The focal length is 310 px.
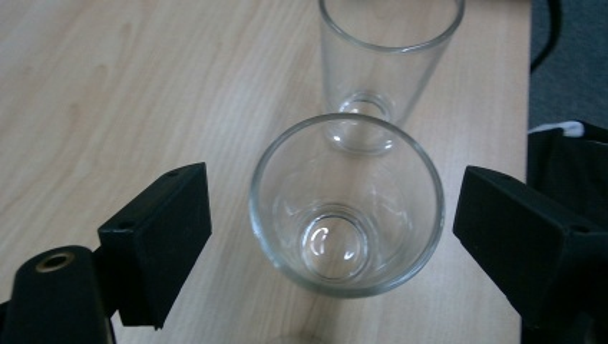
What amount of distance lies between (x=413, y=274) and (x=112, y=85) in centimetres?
27.9

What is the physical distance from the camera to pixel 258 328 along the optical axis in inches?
7.38

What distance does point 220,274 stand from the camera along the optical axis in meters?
0.201

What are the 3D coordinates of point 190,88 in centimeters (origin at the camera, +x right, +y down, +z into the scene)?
(-9.5, -7.0, 25.8)

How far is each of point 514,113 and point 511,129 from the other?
1.5 centimetres

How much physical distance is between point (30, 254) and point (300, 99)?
220mm

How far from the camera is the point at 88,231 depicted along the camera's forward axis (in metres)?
0.216

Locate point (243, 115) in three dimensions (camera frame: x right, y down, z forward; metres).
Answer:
(-0.048, -0.045, 0.246)

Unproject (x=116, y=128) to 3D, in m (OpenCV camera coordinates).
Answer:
(-0.149, -0.035, 0.246)

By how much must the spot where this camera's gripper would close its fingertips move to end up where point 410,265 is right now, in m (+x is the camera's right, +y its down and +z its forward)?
(0.024, 0.022, -0.015)

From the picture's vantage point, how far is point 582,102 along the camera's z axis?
0.869m

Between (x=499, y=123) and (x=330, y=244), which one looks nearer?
(x=330, y=244)

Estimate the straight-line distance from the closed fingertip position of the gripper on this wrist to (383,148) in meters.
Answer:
0.028

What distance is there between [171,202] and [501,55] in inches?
11.16

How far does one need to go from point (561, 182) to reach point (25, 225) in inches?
15.19

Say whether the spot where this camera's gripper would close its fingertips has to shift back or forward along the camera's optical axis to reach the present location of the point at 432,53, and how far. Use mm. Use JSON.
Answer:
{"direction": "forward", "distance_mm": 19}

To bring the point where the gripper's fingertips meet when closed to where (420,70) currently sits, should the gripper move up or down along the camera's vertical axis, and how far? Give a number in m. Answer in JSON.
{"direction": "up", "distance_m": 0.055}

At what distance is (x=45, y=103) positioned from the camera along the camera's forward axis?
0.851 feet

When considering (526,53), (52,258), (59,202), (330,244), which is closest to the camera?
(52,258)

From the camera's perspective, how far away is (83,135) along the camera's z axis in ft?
0.806

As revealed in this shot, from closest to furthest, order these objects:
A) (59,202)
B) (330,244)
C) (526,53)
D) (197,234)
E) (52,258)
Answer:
(52,258)
(197,234)
(330,244)
(59,202)
(526,53)

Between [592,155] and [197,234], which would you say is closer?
[197,234]

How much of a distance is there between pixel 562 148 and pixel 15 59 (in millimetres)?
470

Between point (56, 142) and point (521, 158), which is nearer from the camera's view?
point (521, 158)

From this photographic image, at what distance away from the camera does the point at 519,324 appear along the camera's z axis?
0.599ft

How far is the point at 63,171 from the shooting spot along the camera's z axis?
9.24 inches

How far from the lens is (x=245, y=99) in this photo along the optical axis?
0.251 metres
